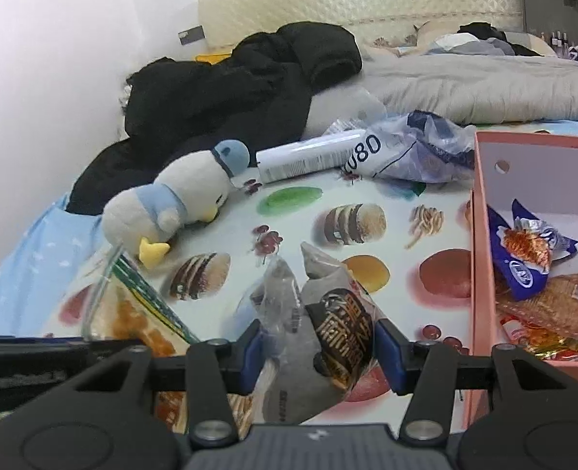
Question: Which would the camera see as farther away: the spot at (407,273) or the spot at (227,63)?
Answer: the spot at (227,63)

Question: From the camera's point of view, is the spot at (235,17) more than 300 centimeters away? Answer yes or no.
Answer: no

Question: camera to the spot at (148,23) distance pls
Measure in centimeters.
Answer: 189.6 centimeters

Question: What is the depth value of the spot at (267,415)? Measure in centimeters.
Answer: 11.4 centimeters

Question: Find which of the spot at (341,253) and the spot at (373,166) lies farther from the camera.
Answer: the spot at (373,166)

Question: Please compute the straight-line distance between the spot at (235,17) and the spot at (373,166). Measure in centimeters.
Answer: 168.7 centimeters

